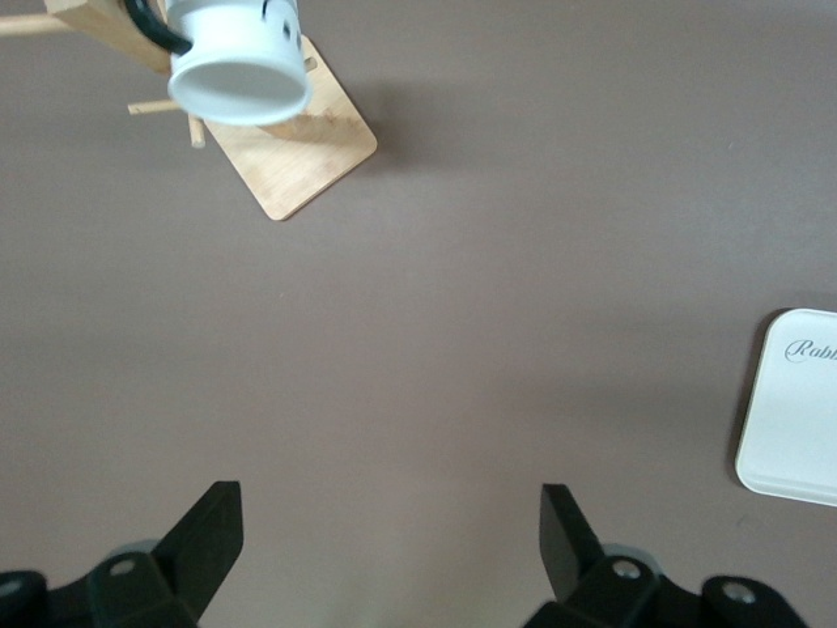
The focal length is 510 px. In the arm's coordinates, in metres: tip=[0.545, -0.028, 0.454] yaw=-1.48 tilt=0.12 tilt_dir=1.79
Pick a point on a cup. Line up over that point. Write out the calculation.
Cup: pixel (237, 49)
Spot straight below the gripper: (459, 331)
Gap right in the picture: about -0.119 m
Gap up in the picture: about 0.215 m
Picture right, in the arm's axes = (cos(yaw), sin(yaw)) = (cos(-1.48), sin(-1.48)) = (0.091, -0.996)
Picture up, in the arm's axes = (-sin(yaw), cos(yaw)) = (0.996, 0.091)
Move = gap right * picture right + gap up * picture up = -0.119 * (0.091, -0.996) + 0.215 * (0.996, 0.091) = (0.203, 0.138) m
Goal = tip + move = (0.545, -0.028) + (0.203, 0.138) = (0.748, 0.110) m
Distance to move = sqrt(0.203^2 + 0.138^2) = 0.245 m
Already lined up (within 0.02 m)? 0.245 >= 0.02, so no
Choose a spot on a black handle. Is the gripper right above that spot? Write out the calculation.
Black handle: pixel (147, 20)
Spot straight below the gripper: (459, 331)
Gap right in the picture: about -0.169 m
Gap up in the picture: about 0.229 m
Picture right, in the arm's axes = (cos(yaw), sin(yaw)) = (cos(-1.48), sin(-1.48)) = (0.091, -0.996)
Picture up, in the arm's axes = (-sin(yaw), cos(yaw)) = (0.996, 0.091)
Move = gap right * picture right + gap up * picture up = -0.169 * (0.091, -0.996) + 0.229 * (0.996, 0.091) = (0.213, 0.189) m
Goal = tip + move = (0.545, -0.028) + (0.213, 0.189) = (0.758, 0.161) m
Distance to move = sqrt(0.213^2 + 0.189^2) = 0.285 m
Lined up (within 0.02 m)? 0.285 >= 0.02, so no
